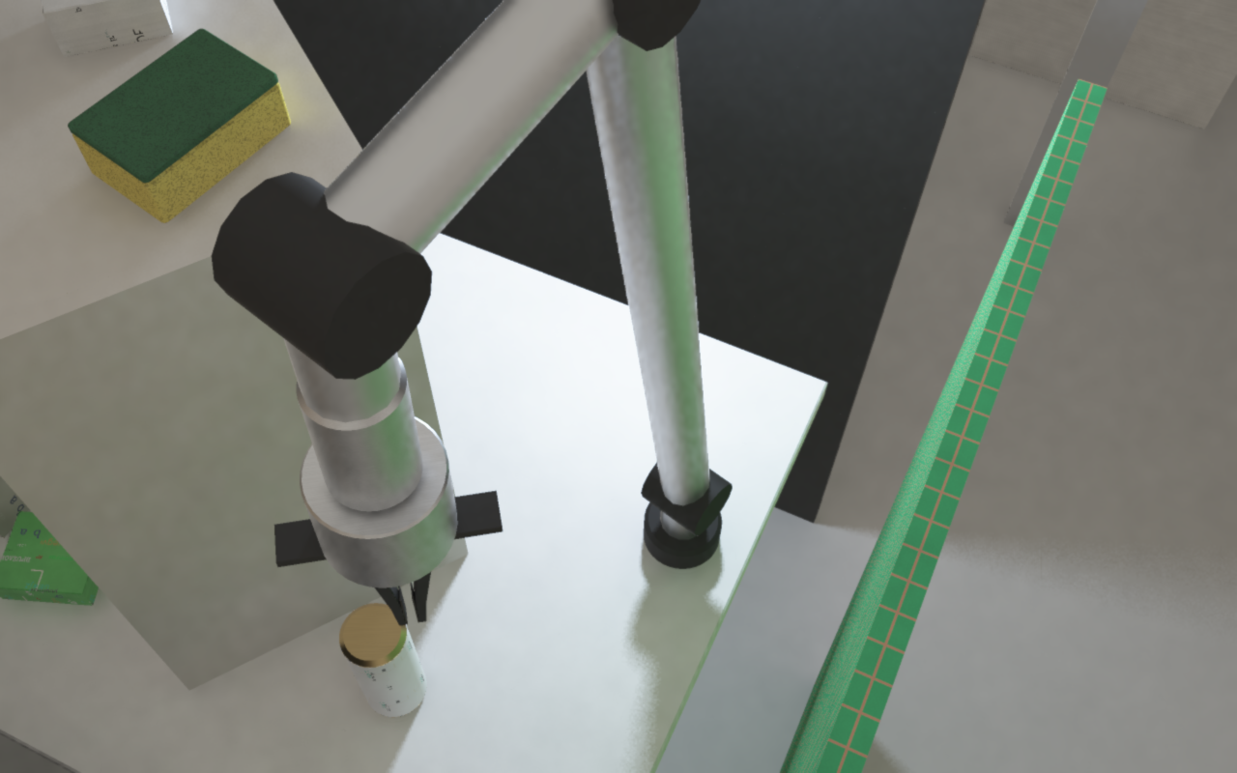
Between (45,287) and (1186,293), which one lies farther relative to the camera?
(1186,293)

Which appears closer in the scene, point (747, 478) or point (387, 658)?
point (387, 658)

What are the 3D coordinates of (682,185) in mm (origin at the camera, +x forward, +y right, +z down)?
(639, 33, -104)

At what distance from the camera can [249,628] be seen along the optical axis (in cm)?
104.2

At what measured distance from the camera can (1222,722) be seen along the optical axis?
1.892 meters

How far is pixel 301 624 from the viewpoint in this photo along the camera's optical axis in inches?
42.67

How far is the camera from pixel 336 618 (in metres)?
1.109

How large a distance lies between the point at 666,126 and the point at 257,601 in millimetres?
614

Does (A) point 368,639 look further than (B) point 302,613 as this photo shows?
No

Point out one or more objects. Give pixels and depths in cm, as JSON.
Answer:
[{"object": "box", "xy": [42, 567], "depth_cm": 110.4}]

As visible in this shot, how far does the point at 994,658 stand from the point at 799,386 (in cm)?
91.6

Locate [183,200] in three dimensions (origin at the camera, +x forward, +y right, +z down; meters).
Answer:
(0.697, -0.246, -0.105)

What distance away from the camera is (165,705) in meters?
1.066

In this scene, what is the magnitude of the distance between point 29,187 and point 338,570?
12.04 inches

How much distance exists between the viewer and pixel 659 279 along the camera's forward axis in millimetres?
704

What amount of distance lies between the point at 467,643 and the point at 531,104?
0.717 meters

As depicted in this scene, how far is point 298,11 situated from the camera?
1591 mm

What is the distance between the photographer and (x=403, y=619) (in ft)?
2.356
